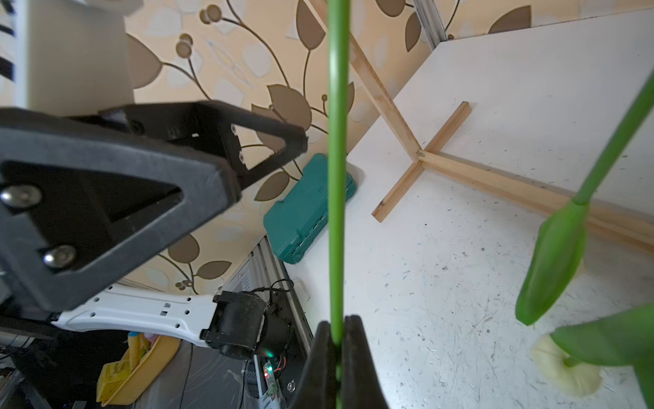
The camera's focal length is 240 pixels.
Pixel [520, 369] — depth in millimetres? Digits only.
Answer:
234
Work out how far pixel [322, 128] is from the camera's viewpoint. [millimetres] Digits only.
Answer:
649
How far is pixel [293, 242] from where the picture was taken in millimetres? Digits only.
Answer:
532
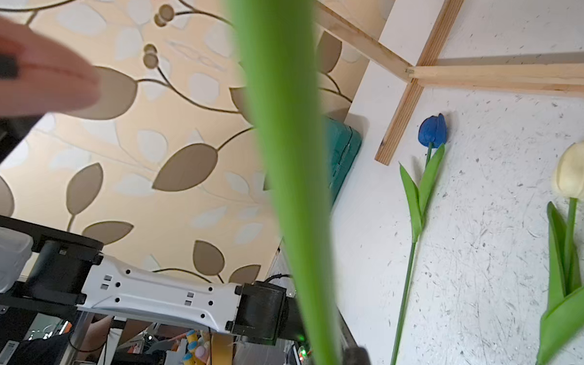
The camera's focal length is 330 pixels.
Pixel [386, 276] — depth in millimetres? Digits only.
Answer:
441
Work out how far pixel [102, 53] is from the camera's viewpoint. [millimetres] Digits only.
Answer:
673
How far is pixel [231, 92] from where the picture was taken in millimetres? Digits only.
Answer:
728
